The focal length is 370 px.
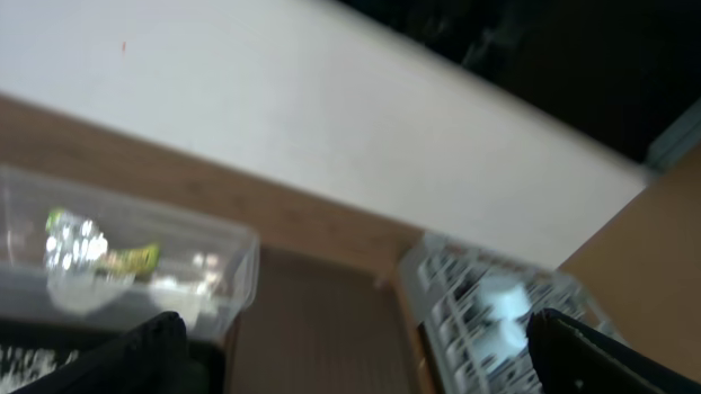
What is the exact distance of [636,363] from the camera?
0.063 meters

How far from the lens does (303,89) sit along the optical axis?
2.333 ft

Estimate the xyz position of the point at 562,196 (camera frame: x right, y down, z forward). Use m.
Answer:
(0.568, -0.002, 0.965)

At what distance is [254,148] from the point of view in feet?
2.531

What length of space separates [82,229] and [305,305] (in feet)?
1.078

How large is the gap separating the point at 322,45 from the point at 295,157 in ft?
0.783

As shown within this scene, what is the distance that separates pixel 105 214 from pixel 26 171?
196 mm

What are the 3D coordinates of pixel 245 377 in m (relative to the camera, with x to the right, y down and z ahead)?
(-0.135, 0.231, 0.466)

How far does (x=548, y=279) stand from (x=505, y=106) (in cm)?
46.4

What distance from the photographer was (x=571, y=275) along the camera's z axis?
3.560 ft

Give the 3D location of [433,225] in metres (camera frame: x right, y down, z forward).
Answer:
(0.219, 0.076, 0.965)

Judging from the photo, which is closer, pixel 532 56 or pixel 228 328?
pixel 228 328

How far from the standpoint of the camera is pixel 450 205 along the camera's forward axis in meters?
0.932

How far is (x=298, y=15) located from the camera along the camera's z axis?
63.4cm

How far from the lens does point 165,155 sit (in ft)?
2.363

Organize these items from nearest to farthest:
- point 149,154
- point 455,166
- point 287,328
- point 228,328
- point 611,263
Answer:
point 228,328 → point 287,328 → point 149,154 → point 455,166 → point 611,263

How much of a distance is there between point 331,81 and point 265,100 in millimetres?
134

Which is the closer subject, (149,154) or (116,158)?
(116,158)

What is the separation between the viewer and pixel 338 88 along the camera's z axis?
71.8cm

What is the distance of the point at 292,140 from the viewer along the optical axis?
2.532 ft

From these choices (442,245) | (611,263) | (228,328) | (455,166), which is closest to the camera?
(228,328)

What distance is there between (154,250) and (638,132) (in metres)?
1.069

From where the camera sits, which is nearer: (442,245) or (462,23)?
(462,23)
